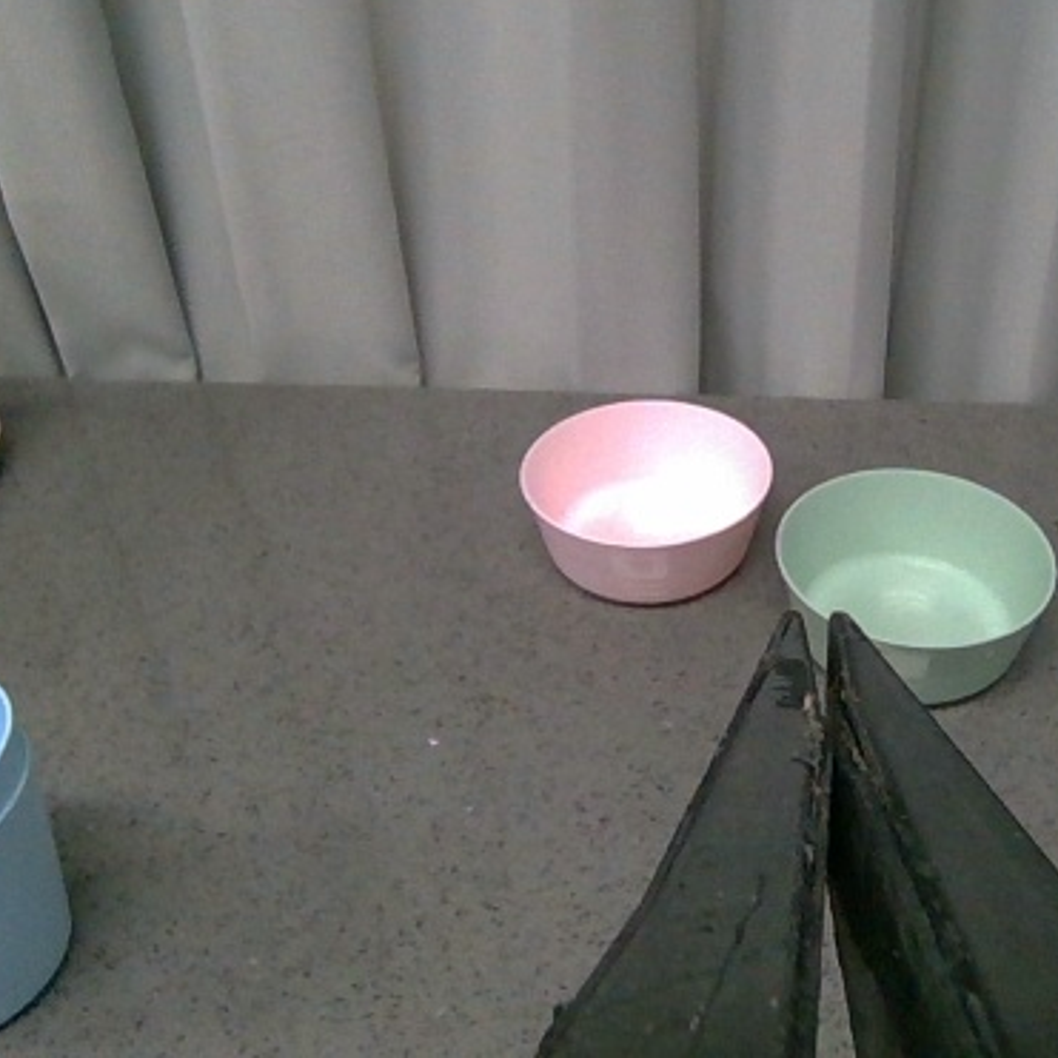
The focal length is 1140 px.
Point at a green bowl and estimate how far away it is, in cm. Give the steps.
Pixel: (928, 557)
Edge pixels: (782, 517), (1029, 627)
Apparent size = √((1029 − 782)² + (627 − 517)²) = 270 px
Physical size ≈ 11.6 cm
Depth = focal length × physical size / apparent size = 1140 × 11.6 / 270 = 49.0 cm
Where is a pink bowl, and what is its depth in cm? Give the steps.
Pixel: (643, 489)
Edge pixels: (526, 501), (762, 501)
Apparent size = 762 − 526 = 236 px
Physical size ≈ 11.4 cm
Depth = focal length × physical size / apparent size = 1140 × 11.4 / 236 = 55.1 cm
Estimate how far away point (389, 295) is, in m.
0.67
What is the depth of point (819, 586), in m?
0.53
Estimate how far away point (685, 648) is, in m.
0.50
